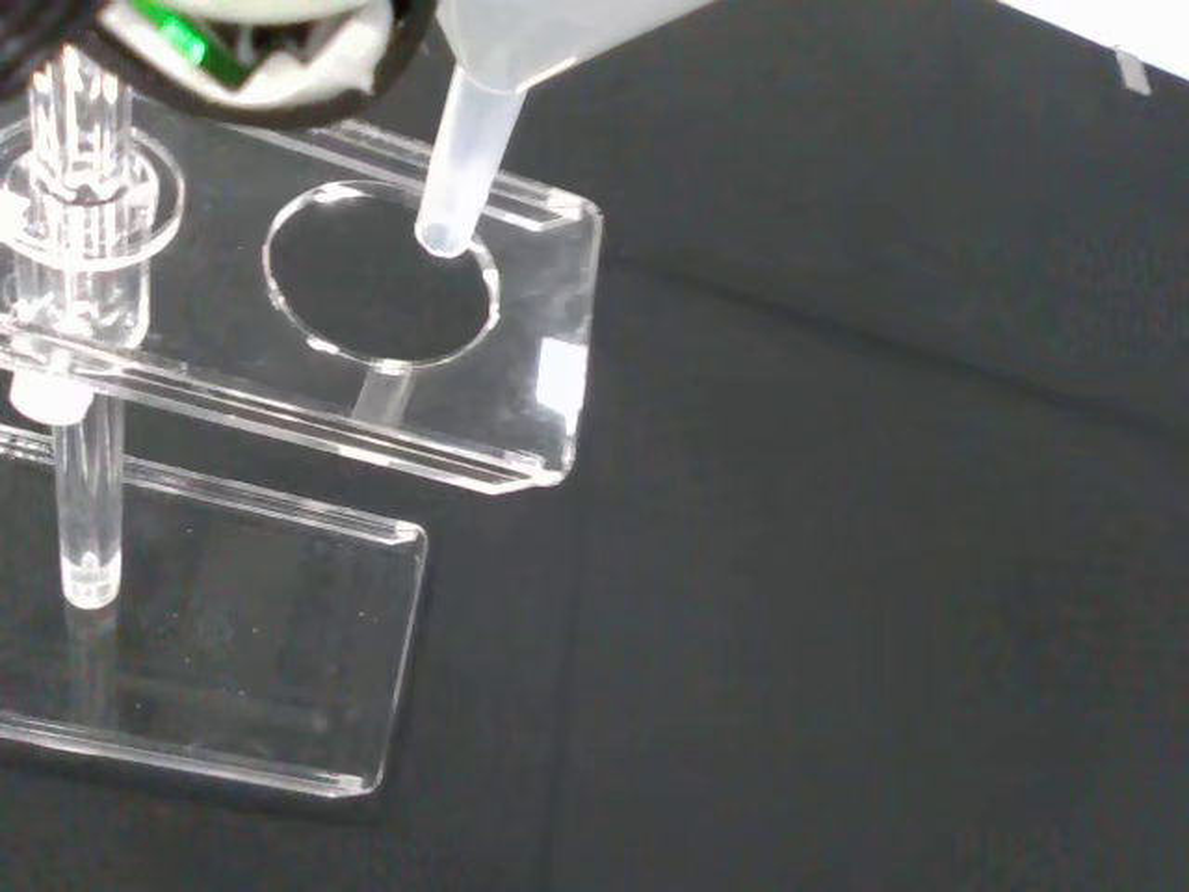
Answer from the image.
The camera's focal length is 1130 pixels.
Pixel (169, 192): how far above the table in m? Its height is 0.191 m.
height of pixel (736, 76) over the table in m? Its height is 0.000 m.
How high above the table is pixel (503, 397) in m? It's 0.190 m up.
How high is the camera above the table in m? The camera is at 0.362 m.
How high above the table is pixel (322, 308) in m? It's 0.190 m up.
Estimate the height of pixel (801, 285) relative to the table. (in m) Its height is 0.000 m.
